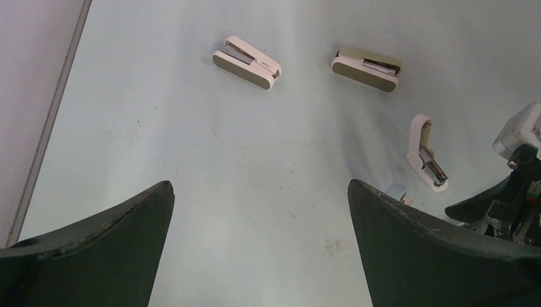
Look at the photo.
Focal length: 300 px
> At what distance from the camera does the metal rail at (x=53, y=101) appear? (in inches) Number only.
18.5
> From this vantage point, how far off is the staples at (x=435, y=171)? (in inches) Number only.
15.9
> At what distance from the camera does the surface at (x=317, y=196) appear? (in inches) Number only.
15.7
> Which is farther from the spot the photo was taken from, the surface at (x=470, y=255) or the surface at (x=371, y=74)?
surface at (x=371, y=74)
